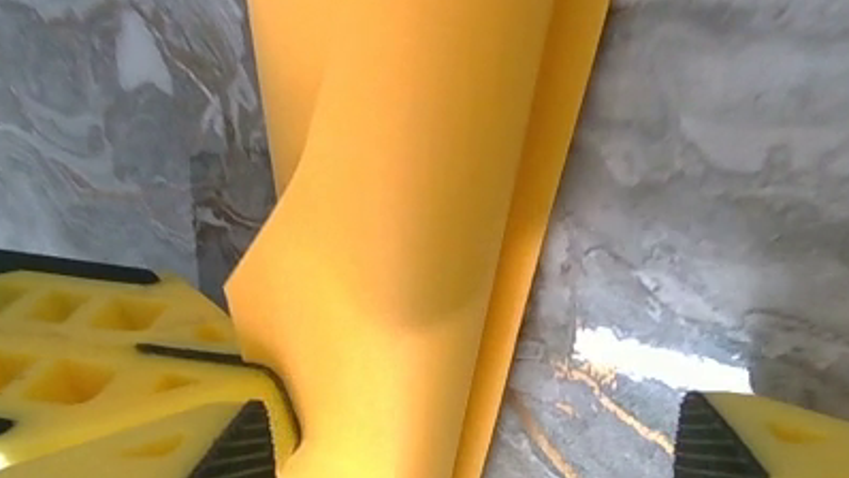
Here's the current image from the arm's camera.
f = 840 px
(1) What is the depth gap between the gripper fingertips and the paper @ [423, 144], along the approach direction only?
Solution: Still 1.8cm.
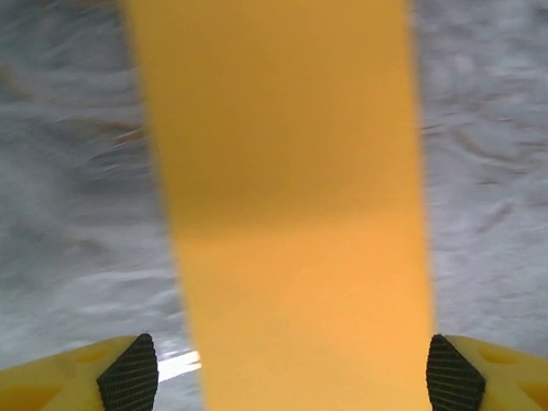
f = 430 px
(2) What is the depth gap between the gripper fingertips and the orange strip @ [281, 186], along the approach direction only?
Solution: Still 7.5cm.
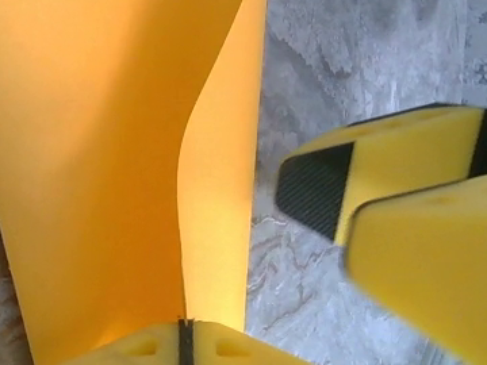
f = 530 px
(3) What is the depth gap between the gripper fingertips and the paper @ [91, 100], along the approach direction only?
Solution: Still 1.9cm.
